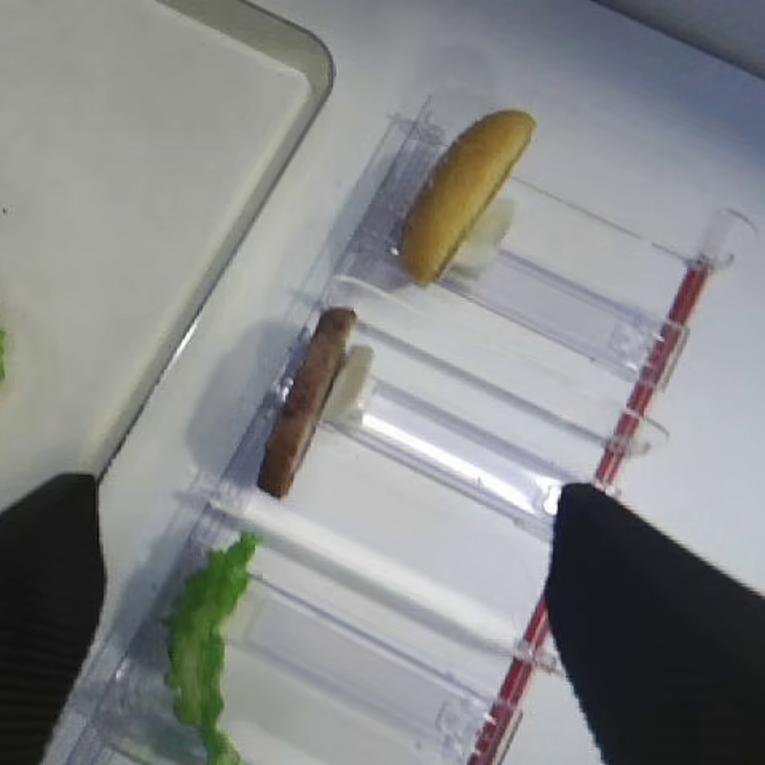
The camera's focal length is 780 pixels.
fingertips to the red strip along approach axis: 192 mm
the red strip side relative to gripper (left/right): right
